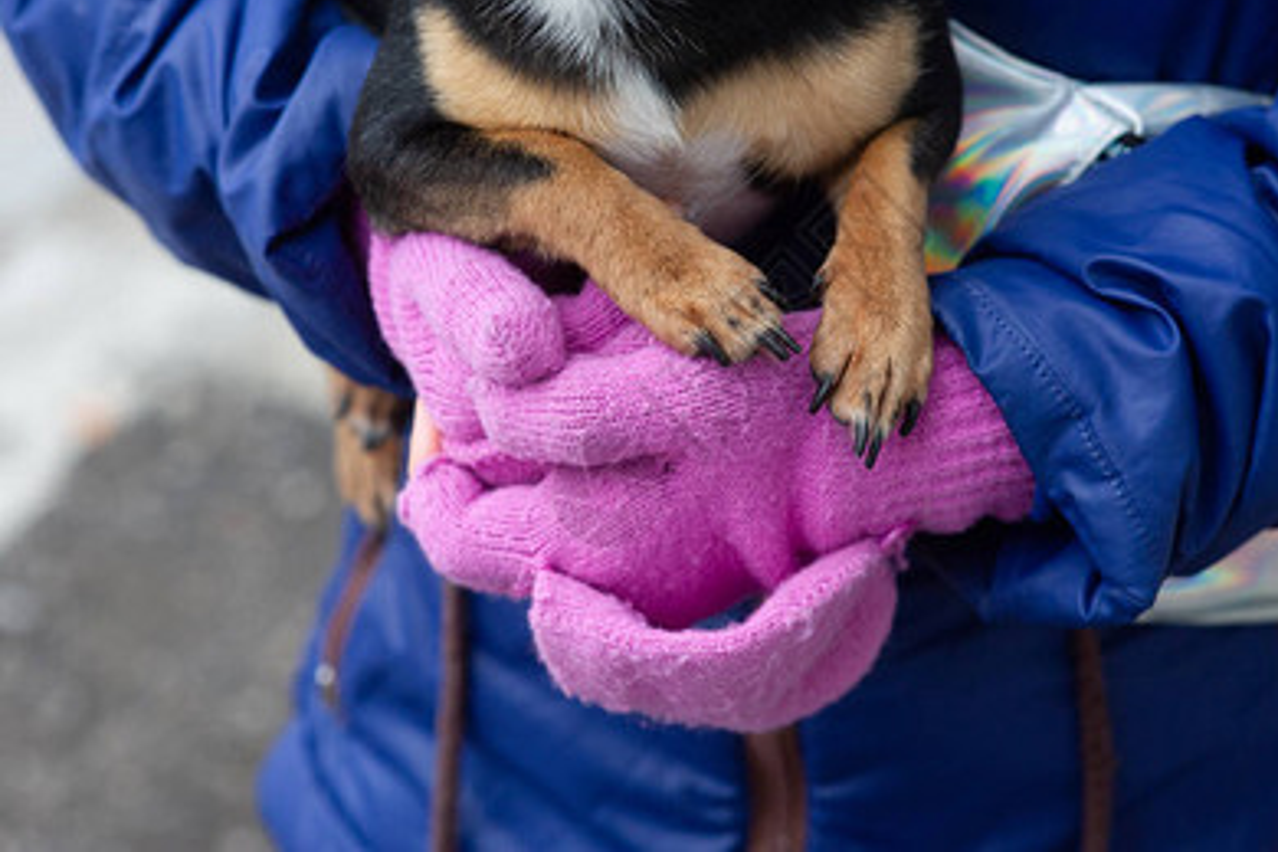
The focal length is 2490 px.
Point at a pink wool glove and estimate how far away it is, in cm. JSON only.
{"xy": [673, 499], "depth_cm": 66.3}
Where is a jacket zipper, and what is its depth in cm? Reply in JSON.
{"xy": [345, 617], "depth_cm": 83.5}
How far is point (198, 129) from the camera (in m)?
0.737
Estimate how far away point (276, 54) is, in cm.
73.4
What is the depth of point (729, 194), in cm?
74.0
